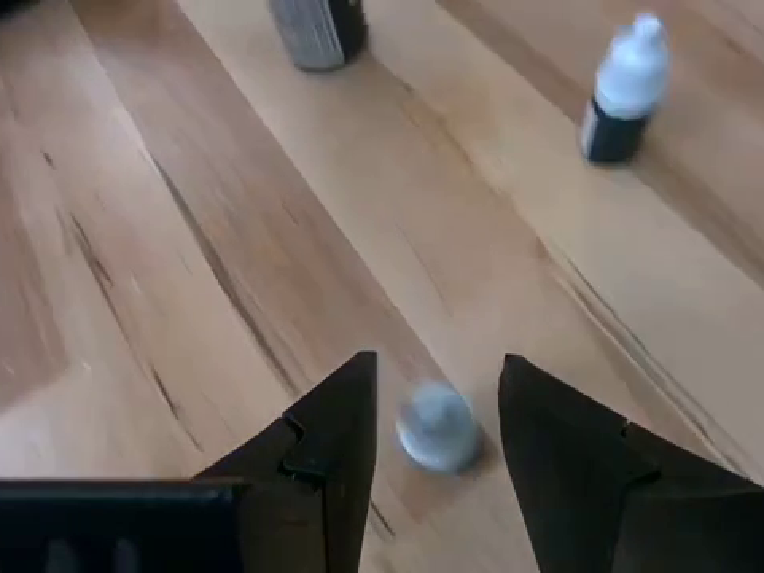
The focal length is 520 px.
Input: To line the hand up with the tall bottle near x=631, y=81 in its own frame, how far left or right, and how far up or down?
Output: 5.3 cm right / 6.1 cm up
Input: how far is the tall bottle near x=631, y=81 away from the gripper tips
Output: approx. 9.8 cm
